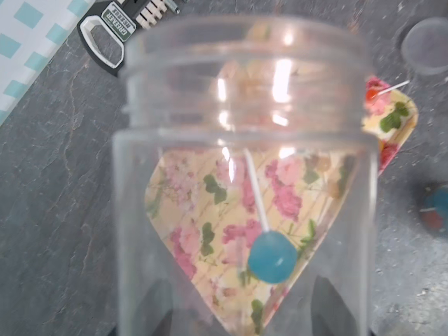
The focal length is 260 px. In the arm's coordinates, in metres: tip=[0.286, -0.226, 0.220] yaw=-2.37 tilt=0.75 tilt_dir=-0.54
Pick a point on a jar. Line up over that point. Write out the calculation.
Jar: at (189, 283)
Going straight down, the gripper lands at: (283, 244)
Gap right in the image ≈ 0.003 m
Gap up in the image ≈ 0.014 m (measured in the arm's xy plane; from this camera angle, the point appears below the landing spot)
Image right, in the arm's axes = (cos(yaw), sin(yaw)) = (cos(-2.37), sin(-2.37)) = (-0.717, -0.697)
Image up, in the arm's axes = (-sin(yaw), cos(yaw)) = (0.697, -0.717)
Move = gap right * image right + gap up * image up = 0.003 * (-0.717, -0.697) + 0.014 * (0.697, -0.717) = (0.008, -0.012) m
Goal = tip + move = (0.286, -0.226) + (0.008, -0.012) = (0.294, -0.238) m
Length of the move = sqrt(0.008^2 + (-0.012)^2) = 0.014 m
Lined up already (within 0.02 m)? 0.014 < 0.02, so yes
